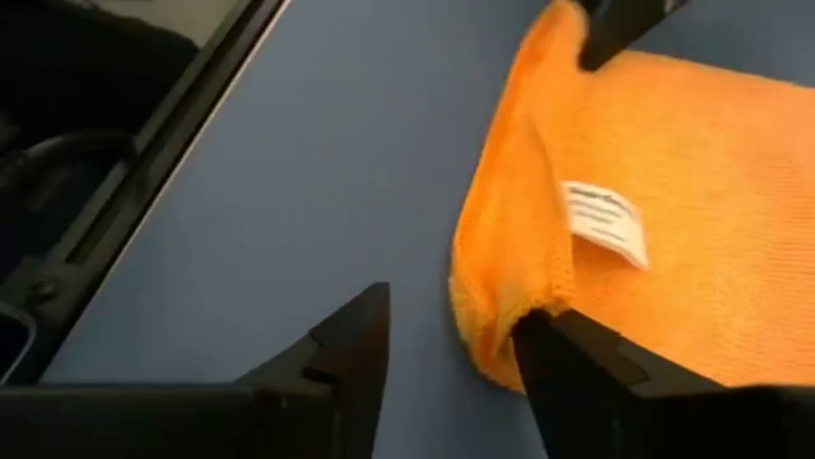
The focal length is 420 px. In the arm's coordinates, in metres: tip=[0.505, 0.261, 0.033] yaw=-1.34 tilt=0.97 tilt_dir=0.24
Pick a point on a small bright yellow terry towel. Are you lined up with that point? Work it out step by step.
Small bright yellow terry towel: pixel (675, 131)
Going straight down, the gripper lands at: (446, 328)
Offset right in the image ≈ 0.098 m
Offset up in the image ≈ 0.083 m
Image right, in the arm's axes = (cos(yaw), sin(yaw)) = (cos(-1.34), sin(-1.34)) = (0.229, -0.973)
Image up, in the arm's axes = (-sin(yaw), cos(yaw)) = (0.973, 0.229)
Move = offset right × image right + offset up × image up = 0.098 × (0.229, -0.973) + 0.083 × (0.973, 0.229) = (0.103, -0.076) m
New position = tip + move = (0.505, 0.261) + (0.103, -0.076) = (0.608, 0.185) m
Length of the move = √(0.103² + (-0.076)²) = 0.128 m
Lined up (within 0.02 m)? 0.128 ≥ 0.02, so no
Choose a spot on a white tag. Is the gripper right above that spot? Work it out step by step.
White tag: pixel (604, 217)
Going straight down, the gripper lands at: (446, 328)
Offset right in the image ≈ 0.050 m
Offset up in the image ≈ 0.031 m
Image right, in the arm's axes = (cos(yaw), sin(yaw)) = (cos(-1.34), sin(-1.34)) = (0.229, -0.973)
Image up, in the arm's axes = (-sin(yaw), cos(yaw)) = (0.973, 0.229)
Move = offset right × image right + offset up × image up = 0.050 × (0.229, -0.973) + 0.031 × (0.973, 0.229) = (0.042, -0.042) m
New position = tip + move = (0.505, 0.261) + (0.042, -0.042) = (0.547, 0.219) m
Length of the move = √(0.042² + (-0.042)²) = 0.059 m
Lined up (within 0.02 m)? 0.059 ≥ 0.02, so no
